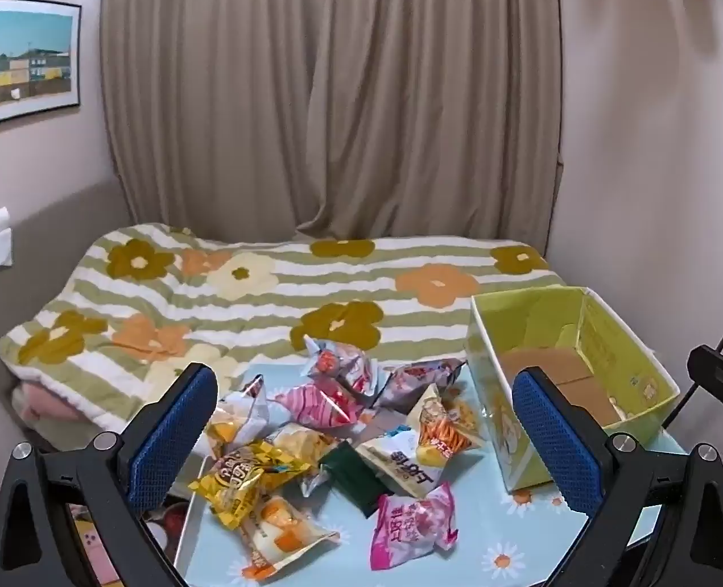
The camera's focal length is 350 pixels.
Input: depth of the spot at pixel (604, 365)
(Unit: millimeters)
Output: Roughly 499 millimeters
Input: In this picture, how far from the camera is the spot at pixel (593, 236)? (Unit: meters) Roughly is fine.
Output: Roughly 1.16 meters
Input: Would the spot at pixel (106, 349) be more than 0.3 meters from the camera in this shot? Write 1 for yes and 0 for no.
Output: 1
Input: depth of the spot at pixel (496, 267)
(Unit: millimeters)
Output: Roughly 1315 millimeters
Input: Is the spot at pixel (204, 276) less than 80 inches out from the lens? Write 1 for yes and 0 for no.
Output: 1
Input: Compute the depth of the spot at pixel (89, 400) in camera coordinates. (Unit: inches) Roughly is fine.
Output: Roughly 25 inches
